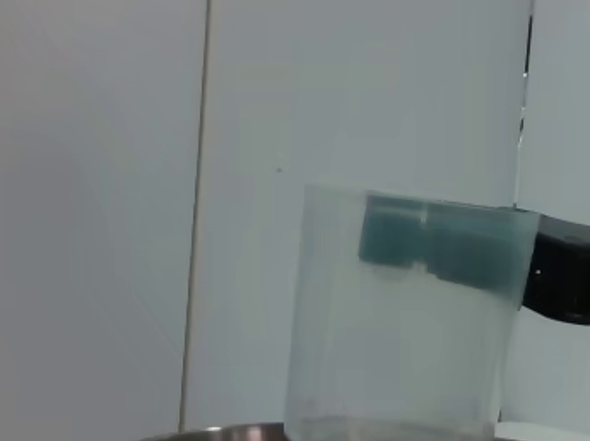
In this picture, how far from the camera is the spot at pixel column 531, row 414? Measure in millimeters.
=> approx. 934 mm
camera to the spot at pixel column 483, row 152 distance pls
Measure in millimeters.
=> approx. 908 mm
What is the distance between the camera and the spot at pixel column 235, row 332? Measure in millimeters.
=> approx. 697 mm
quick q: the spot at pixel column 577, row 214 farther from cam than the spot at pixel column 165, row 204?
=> yep
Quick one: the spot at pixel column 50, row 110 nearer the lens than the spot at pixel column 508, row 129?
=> yep
